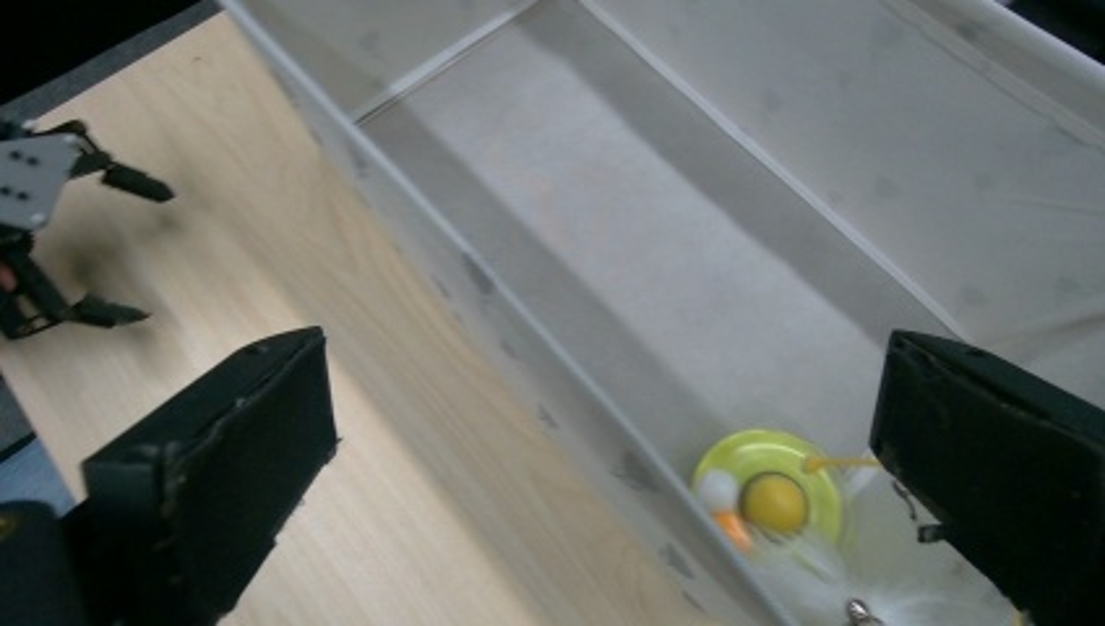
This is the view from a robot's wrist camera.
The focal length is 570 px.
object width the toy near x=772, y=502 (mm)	35
